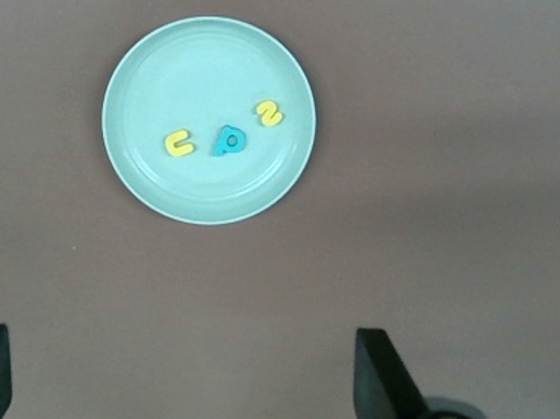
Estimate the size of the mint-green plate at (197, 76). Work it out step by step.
Physical size ≈ 19.9 cm
Edges: (103, 135), (314, 105)
Size in the image = √((314 − 103)² + (135 − 105)²) = 213 px
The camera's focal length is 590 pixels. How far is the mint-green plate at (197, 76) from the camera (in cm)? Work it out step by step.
Distance from the camera = focal length × physical size ÷ size in the image = 590 × 19.9 ÷ 213 = 55.1 cm
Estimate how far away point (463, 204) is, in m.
0.591
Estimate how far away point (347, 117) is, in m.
0.570
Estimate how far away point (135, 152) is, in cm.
56.7
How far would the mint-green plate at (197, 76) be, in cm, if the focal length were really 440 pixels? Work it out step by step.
Distance from the camera = focal length × physical size ÷ size in the image = 440 × 19.9 ÷ 213 = 41.1 cm
